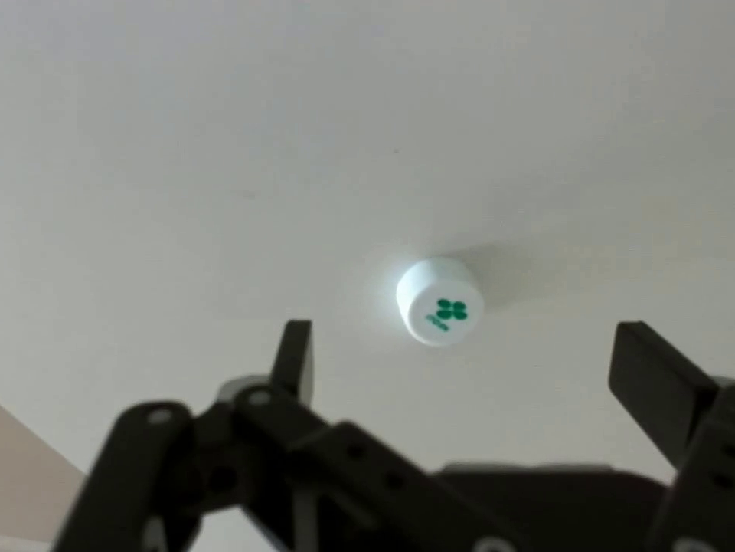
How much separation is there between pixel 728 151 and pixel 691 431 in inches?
4.82

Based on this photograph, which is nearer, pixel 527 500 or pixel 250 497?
pixel 527 500

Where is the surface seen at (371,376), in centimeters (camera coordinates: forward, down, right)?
(23.3, 4.1, 0.2)

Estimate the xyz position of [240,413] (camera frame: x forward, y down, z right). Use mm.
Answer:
(110, 27, -25)

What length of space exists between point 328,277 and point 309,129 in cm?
5.5

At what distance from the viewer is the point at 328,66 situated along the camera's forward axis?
0.17 m

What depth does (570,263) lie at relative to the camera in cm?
21.7

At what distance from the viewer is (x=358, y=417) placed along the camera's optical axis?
244 mm

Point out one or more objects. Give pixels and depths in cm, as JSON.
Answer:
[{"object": "white cap", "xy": [441, 302], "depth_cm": 20.4}]

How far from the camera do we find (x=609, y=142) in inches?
7.62

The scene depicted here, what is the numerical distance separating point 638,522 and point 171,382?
182 millimetres

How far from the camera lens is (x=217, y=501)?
11.4 centimetres

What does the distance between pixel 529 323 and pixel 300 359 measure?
0.13m

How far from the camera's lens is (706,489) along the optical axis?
0.08 meters

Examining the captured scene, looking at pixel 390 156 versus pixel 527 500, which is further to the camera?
pixel 390 156

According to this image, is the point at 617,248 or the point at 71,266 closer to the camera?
the point at 71,266

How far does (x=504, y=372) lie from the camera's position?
9.46 inches

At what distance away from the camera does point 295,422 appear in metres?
0.10
